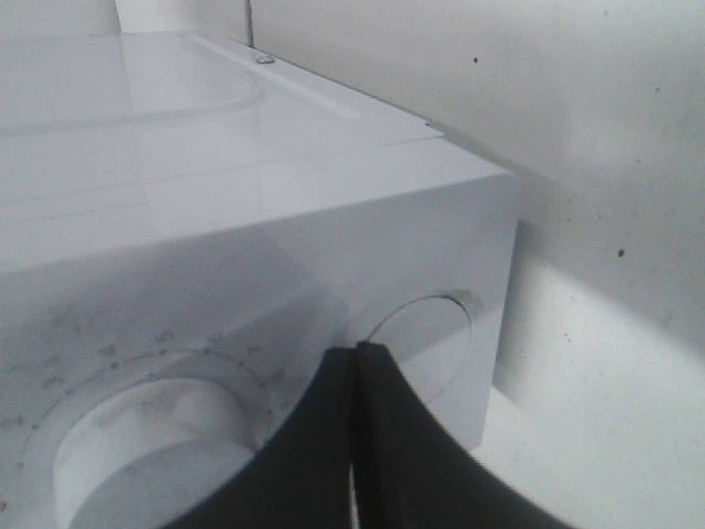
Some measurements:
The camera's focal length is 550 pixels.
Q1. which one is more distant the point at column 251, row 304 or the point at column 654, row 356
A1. The point at column 654, row 356

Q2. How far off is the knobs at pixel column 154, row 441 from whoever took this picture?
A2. 92 mm

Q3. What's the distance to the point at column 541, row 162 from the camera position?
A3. 147 mm

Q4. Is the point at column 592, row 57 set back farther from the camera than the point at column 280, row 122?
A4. No

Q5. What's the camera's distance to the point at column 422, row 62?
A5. 183 mm

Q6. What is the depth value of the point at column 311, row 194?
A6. 113 mm

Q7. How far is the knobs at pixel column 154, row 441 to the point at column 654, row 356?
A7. 109 mm

